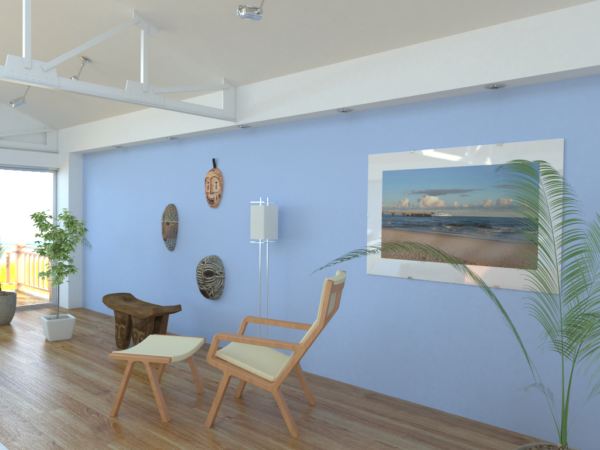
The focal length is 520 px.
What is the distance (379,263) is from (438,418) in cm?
117

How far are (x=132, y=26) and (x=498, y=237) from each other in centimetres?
331

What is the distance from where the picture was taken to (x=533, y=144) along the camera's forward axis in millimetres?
3226

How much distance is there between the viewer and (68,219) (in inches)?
218

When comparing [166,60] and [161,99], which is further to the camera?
[166,60]

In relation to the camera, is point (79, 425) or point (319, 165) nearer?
point (79, 425)

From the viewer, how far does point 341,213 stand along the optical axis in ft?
14.0

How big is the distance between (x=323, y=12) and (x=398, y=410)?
2.80 m

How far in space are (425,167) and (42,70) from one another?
2749mm

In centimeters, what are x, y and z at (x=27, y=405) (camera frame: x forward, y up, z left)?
(368, -128, 193)

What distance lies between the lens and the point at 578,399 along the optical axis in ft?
10.1

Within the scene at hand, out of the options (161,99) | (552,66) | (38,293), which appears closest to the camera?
(552,66)

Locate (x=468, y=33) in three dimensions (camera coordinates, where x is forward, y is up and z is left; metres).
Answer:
(3.31, 1.22, -1.07)

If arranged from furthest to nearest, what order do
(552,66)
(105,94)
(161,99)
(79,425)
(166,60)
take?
(166,60), (161,99), (105,94), (79,425), (552,66)

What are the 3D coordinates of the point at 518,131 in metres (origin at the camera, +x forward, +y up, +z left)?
(3.30, 0.59, -1.38)

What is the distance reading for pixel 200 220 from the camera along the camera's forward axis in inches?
219

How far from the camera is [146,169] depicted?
629cm

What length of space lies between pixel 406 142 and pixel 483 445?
209cm

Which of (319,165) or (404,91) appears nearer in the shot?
(404,91)

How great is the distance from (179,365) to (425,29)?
3.42 metres

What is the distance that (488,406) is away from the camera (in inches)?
135

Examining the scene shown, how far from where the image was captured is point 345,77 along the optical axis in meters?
3.97

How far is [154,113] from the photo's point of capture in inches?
227
